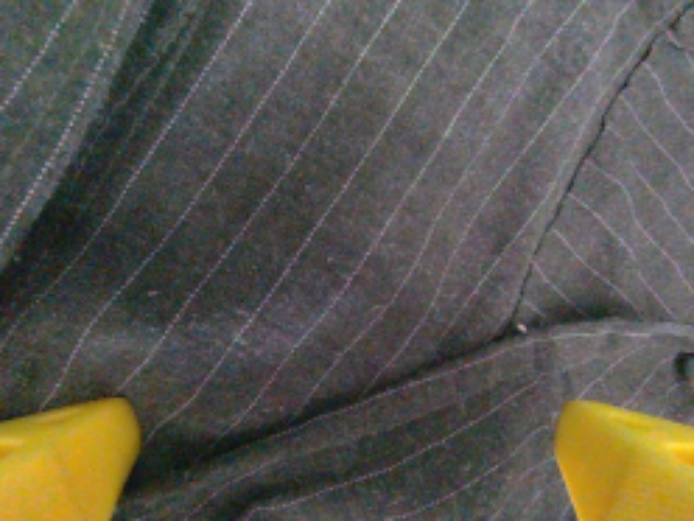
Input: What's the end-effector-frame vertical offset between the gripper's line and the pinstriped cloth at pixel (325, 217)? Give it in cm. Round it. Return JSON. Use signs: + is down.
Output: {"down_cm": -4}
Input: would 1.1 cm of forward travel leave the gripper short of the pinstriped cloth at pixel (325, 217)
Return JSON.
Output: {"answer": true}
